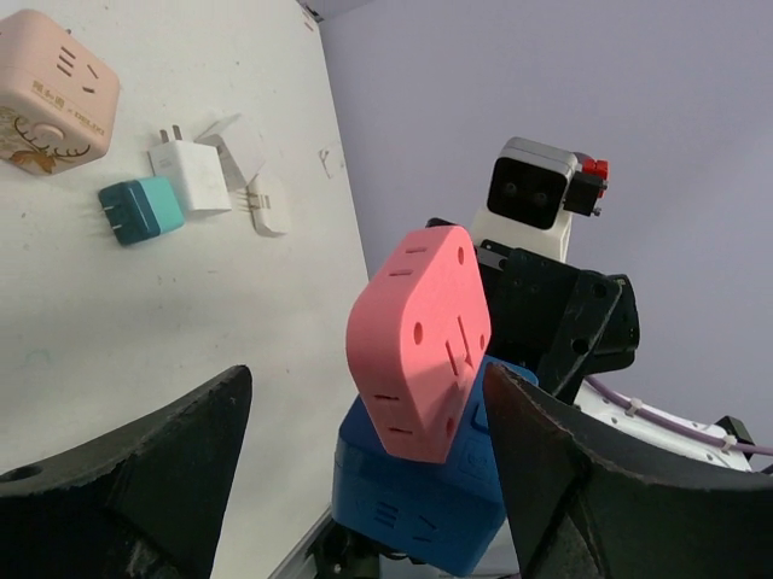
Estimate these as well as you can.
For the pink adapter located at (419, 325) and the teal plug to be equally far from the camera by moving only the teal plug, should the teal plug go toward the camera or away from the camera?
toward the camera
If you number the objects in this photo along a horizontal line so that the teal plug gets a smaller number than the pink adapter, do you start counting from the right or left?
left
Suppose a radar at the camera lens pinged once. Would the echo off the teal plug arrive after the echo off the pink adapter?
yes
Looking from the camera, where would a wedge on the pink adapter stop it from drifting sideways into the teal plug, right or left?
left
